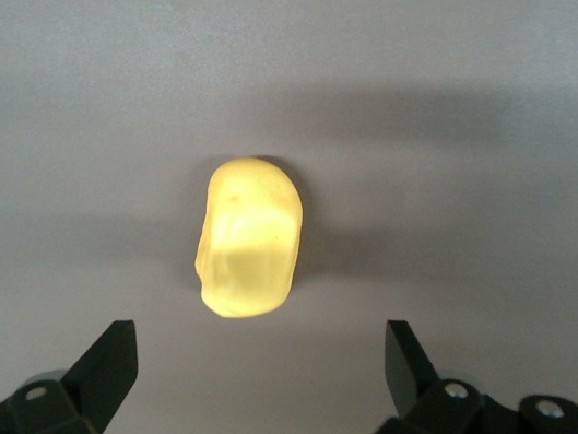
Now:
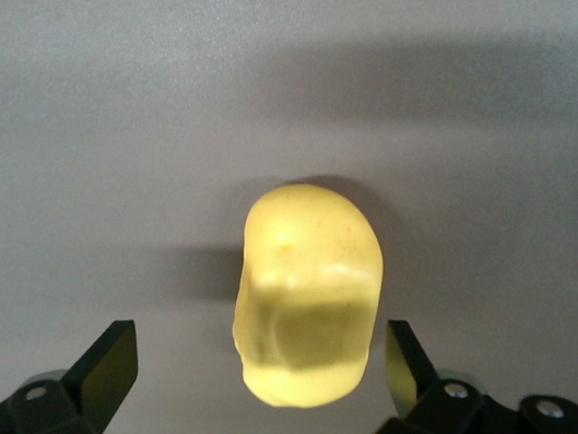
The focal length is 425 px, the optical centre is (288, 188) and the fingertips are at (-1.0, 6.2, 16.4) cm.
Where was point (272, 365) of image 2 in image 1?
[224, 284]
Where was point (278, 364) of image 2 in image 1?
[229, 283]
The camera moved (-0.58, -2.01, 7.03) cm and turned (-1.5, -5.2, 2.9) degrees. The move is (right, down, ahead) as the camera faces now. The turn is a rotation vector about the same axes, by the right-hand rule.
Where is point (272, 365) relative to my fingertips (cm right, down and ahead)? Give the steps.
Match in image 1: (224, 284)
Lens distortion: small
With the camera's turn undone = (224, 284) rotated by (1.5, 5.2, -2.9) degrees = (268, 274)
Disparity in y = 274 - 365 = -91 px
Pixels from centre = 274 - 188 = 86 px
Depth = (focal length · move down - pixels from centre · move ahead) / disparity = (425 · (-2.01) - 86 · 7.03) / (-91) = (-854.25 - 604.58) / (-91) = -1458.83 / (-91) = 16.0 cm
Right of the camera = (x - centre x) · depth / focal length = (272 - 288) · 16.0 / 425 = -0.6 cm
Down from the camera = (y - centre y) · depth / focal length = (365 - 188) · 16.0 / 425 = 6.7 cm
Offset = (right, down, depth) - fingertips = (-0.6, 6.7, 16.0) - (-1.0, 6.2, 16.4) = (0.4, 0.5, -0.4) cm
Between the fingers? yes
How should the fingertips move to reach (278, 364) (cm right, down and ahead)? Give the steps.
Match in image 1: (229, 283)
Lens distortion: small
With the camera's turn undone = (229, 283) rotated by (1.5, 5.2, -2.9) degrees = (273, 273)
Disparity in y = 273 - 364 = -91 px
Pixels from centre = 273 - 188 = 85 px
Depth = (focal length · move down - pixels from centre · move ahead) / disparity = (425 · (-2.01) - 85 · 7.03) / (-91) = (-854.25 - 597.55) / (-91) = -1451.8 / (-91) = 16.0 cm
Right of the camera = (x - centre x) · depth / focal length = (278 - 288) · 16.0 / 425 = -0.4 cm
Down from the camera = (y - centre y) · depth / focal length = (364 - 188) · 16.0 / 425 = 6.6 cm
Offset = (right, down, depth) - fingertips = (-0.4, 6.6, 16.0) - (-1.0, 6.2, 16.4) = (0.6, 0.4, -0.4) cm
Between the fingers? yes
